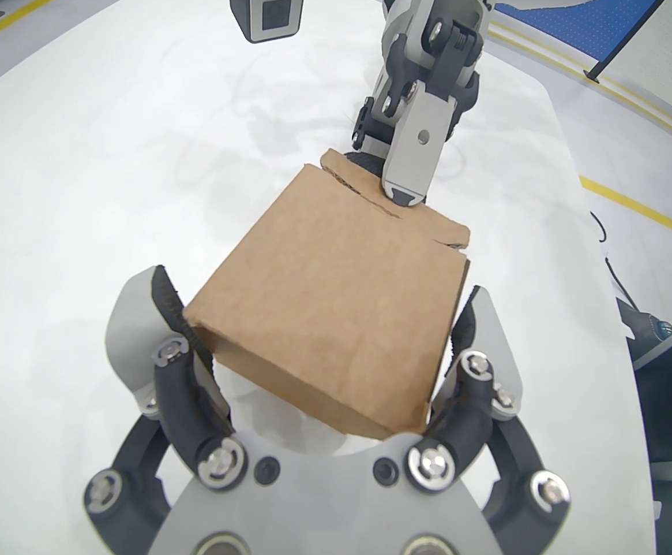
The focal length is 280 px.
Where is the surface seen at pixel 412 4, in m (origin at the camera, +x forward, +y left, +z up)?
(0.136, -0.040, 0.143)

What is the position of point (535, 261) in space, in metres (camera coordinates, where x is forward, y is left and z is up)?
(0.253, -0.185, 0.015)

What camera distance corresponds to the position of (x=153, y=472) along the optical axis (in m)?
0.072

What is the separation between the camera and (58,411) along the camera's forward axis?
118mm

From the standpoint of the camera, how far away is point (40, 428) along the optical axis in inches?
4.46

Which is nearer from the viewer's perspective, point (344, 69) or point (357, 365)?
point (357, 365)

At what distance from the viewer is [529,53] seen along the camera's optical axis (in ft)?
7.264

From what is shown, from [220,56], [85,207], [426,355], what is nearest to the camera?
[426,355]

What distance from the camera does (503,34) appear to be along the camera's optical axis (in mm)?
2224

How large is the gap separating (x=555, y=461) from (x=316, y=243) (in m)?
0.213

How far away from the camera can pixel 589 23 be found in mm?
2019

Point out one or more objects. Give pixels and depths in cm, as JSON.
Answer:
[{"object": "carton", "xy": [334, 301], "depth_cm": 10.6}]

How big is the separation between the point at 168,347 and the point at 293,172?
0.176 meters

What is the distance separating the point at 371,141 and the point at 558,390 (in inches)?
8.67

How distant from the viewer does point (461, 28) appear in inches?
4.55

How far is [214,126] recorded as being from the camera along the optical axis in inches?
8.69

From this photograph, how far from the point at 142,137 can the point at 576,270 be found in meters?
0.401

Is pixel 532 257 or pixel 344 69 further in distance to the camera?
pixel 344 69
